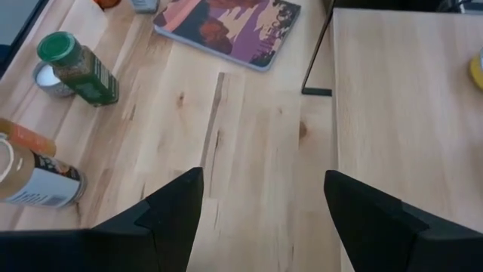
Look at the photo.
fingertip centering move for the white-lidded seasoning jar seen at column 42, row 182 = Left 0.227m and down 0.081m
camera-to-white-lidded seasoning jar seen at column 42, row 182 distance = 0.260m
